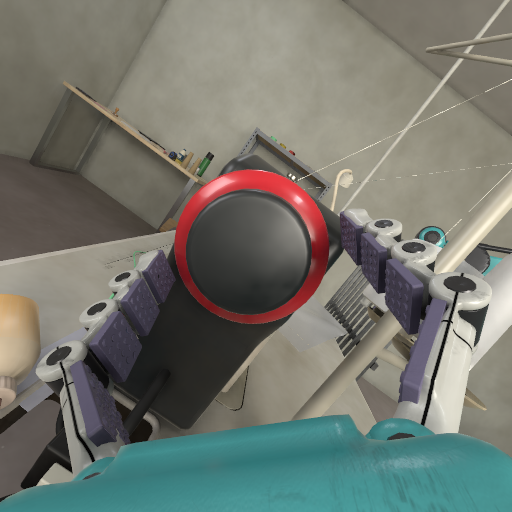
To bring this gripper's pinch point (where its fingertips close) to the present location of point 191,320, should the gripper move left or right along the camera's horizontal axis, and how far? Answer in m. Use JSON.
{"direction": "left", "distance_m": 0.047}

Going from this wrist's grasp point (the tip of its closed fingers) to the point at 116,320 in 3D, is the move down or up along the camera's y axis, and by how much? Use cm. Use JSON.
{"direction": "down", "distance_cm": 2.8}

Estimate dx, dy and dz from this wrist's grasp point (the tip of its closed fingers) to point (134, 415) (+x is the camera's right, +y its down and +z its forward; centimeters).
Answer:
(-7.9, 10.8, 2.4)

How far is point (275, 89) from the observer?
2.736 metres

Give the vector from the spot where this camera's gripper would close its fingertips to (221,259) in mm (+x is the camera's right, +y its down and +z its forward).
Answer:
(-15, 4, -18)

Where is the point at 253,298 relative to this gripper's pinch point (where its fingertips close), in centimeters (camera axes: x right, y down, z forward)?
(0.1, 2.4, -1.6)

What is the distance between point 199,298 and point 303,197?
0.082m

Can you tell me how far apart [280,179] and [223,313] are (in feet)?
0.269

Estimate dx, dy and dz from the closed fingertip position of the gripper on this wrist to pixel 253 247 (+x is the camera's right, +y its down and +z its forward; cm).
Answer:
(0.1, -0.2, -2.0)

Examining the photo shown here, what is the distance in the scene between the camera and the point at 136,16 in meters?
2.488

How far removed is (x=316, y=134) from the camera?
109.53 inches

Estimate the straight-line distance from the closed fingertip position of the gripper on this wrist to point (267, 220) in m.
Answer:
0.028

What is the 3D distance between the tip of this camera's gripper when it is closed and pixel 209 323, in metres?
0.078

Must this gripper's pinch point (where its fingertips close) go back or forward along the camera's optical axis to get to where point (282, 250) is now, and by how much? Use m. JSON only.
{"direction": "back", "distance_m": 0.020}

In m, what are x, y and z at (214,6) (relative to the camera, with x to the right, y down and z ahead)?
(-0.420, -2.523, 2.647)

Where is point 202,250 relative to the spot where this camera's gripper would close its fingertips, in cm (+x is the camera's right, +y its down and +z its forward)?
(-2.5, -0.1, -1.8)

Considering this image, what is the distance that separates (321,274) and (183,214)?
84 millimetres

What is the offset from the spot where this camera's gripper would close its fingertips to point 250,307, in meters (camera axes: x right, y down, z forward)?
(-0.001, 0.028, -0.015)

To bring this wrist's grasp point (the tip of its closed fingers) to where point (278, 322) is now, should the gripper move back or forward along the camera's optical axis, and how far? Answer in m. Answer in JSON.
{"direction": "forward", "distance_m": 0.024}

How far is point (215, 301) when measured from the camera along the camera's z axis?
136 mm
